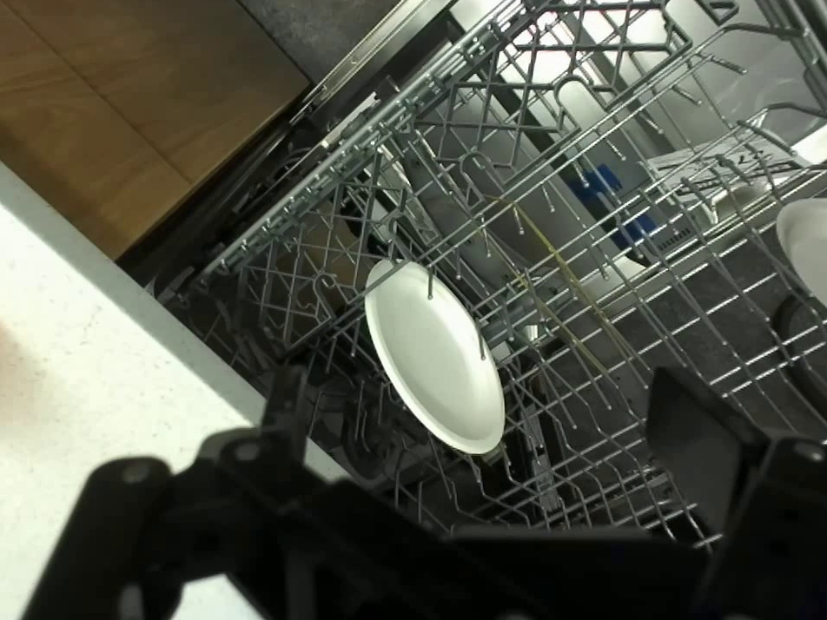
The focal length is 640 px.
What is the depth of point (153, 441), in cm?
37.8
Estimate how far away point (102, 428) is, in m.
0.377
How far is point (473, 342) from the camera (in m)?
0.573
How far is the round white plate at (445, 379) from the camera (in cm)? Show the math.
True span ≈ 16.1 cm
Edge pixels: (392, 274), (485, 452)
Apparent span = √((485 − 392)² + (452 − 274)²) = 201 px
Depth = focal length × true span ÷ apparent span = 640 × 16.1 ÷ 201 = 51.3 cm
